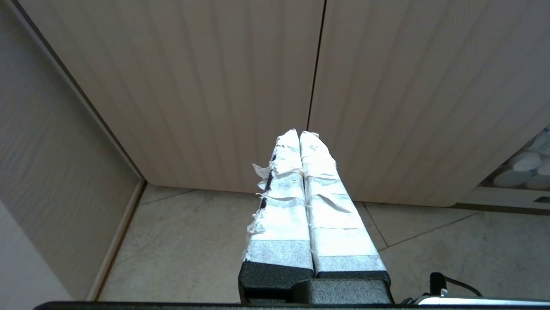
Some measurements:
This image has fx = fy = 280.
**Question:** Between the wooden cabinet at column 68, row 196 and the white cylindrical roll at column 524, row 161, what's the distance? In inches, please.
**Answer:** Estimated: 41.1 inches.

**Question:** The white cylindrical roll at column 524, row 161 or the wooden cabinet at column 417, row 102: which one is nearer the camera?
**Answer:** It's the wooden cabinet.

